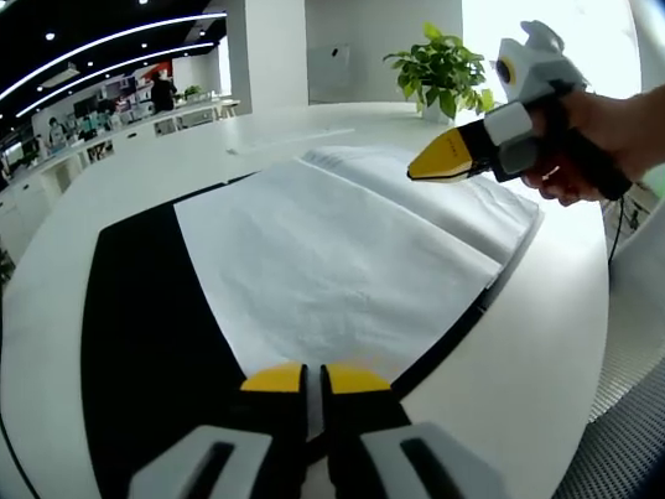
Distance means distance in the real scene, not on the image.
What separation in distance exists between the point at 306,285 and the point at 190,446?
5.05 inches

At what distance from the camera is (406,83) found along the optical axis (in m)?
0.771

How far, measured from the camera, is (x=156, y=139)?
27.99 inches

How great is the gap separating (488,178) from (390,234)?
21.2 cm

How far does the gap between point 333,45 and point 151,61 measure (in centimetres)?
480.2

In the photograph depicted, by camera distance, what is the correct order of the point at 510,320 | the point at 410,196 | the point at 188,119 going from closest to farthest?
the point at 510,320 < the point at 410,196 < the point at 188,119

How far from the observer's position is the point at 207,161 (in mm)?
409

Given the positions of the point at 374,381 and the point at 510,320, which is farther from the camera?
the point at 510,320

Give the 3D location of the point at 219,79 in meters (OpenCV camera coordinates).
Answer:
(-2.645, -4.102, 4.883)

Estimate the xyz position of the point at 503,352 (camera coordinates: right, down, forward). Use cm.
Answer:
(10.4, 6.2, 12.4)

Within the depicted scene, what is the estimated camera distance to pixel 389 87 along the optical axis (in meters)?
2.500

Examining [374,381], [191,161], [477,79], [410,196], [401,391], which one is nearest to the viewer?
[374,381]

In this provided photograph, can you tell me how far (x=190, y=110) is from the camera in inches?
76.81

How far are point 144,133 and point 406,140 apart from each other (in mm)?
2145

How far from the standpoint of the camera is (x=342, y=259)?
0.186 metres

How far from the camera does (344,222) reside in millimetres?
224

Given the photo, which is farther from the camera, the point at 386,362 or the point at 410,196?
the point at 410,196

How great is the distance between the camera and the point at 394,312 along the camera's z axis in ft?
0.484

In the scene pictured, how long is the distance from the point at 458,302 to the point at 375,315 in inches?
2.18

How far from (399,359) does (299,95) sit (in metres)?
3.139

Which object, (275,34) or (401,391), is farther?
(275,34)

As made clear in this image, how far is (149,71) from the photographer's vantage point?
3932mm

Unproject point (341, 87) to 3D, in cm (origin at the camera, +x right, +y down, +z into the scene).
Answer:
(14.6, -210.7, 293.1)
